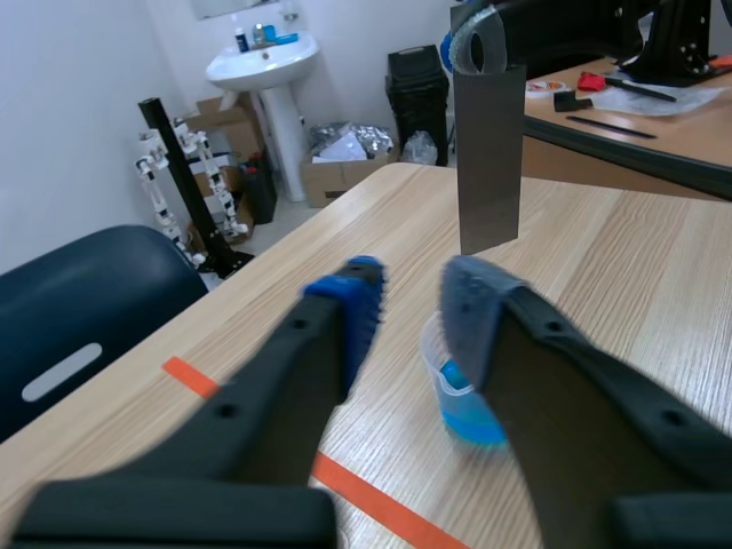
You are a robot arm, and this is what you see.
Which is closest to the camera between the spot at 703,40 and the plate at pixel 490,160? the plate at pixel 490,160
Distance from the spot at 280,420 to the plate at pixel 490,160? 8.5 inches
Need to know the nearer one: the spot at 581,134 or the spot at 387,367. the spot at 387,367
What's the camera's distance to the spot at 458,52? 8.3 inches
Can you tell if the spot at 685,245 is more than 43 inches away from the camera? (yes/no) no
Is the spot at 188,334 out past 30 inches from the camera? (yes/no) no
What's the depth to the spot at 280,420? 3.2 inches
